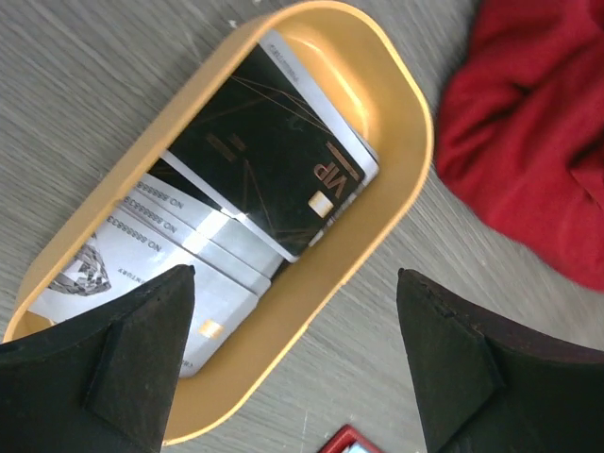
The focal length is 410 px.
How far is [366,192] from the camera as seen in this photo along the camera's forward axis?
20.6 cm

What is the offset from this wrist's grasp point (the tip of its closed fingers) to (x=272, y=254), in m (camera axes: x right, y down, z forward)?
(-0.011, -0.005, 0.047)

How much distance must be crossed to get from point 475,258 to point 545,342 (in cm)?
22.6

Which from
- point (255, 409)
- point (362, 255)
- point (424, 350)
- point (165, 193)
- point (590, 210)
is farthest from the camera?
point (590, 210)

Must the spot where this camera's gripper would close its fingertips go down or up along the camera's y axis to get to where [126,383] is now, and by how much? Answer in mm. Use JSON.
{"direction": "down", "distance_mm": 17}

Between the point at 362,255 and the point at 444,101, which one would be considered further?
the point at 444,101

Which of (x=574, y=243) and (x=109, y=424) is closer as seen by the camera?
(x=109, y=424)

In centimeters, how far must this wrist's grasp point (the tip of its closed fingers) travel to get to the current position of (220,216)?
4.7

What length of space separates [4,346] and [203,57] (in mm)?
131

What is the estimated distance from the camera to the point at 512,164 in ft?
0.729

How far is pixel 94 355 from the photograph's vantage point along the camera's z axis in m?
0.079

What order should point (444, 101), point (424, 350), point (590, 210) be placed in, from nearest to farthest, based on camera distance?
1. point (424, 350)
2. point (444, 101)
3. point (590, 210)

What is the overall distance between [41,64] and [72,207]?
0.054 metres

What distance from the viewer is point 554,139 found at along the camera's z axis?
206 millimetres

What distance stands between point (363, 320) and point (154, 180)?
0.165 m

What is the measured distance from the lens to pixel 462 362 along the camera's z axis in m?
0.090

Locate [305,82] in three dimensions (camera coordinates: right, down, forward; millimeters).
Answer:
(1, -60, 170)

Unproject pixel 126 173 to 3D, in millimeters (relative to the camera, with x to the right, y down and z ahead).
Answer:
(-57, -17, 133)

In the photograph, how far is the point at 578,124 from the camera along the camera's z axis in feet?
0.670

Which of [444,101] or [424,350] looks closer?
[424,350]

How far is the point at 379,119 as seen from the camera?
20.0 cm

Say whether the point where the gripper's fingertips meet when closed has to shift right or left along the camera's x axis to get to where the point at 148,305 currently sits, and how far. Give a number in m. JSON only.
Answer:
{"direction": "left", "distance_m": 0.037}

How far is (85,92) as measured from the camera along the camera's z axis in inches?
6.06

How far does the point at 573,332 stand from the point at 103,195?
1.468 feet

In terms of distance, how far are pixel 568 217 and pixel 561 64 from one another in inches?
4.82

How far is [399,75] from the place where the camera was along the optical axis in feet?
0.552

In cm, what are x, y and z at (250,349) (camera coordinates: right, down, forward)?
(-2.5, 5.9, 19.6)
